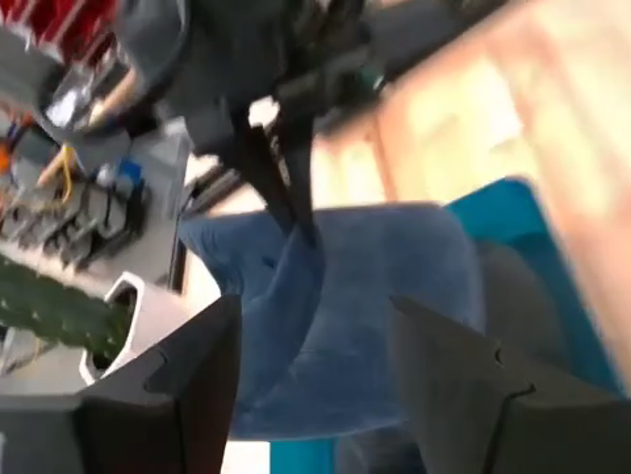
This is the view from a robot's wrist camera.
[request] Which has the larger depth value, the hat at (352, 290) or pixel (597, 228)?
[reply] pixel (597, 228)
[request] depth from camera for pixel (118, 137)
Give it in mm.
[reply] 192
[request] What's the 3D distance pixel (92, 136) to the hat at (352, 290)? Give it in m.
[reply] 0.151
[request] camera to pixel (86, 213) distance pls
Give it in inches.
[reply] 106.9
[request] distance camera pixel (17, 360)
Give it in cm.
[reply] 358.1
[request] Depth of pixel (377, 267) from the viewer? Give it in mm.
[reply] 236
